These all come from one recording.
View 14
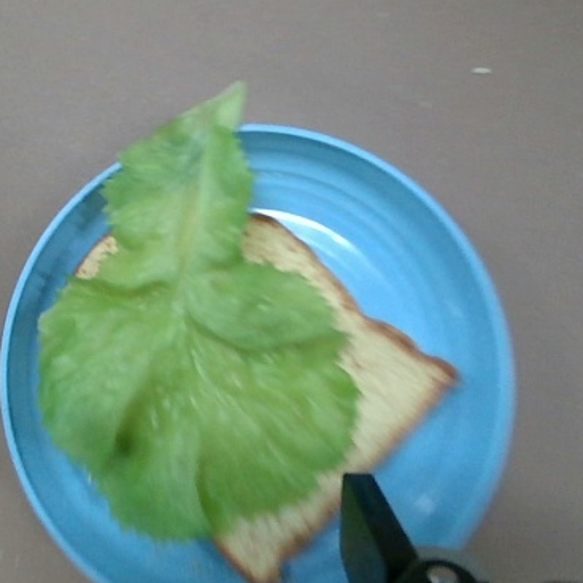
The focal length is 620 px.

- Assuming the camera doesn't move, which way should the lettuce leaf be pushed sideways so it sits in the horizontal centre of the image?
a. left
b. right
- b.
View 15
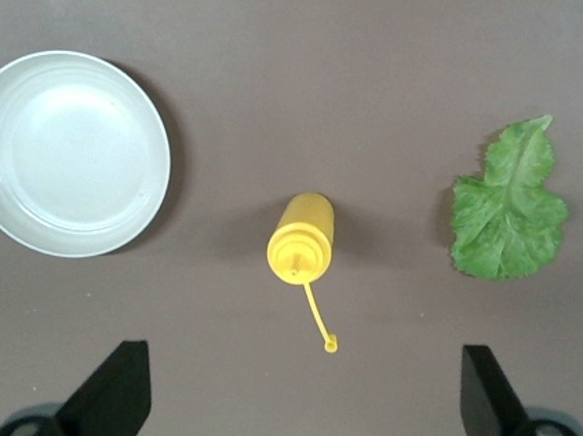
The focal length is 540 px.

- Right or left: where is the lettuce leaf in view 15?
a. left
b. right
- b.
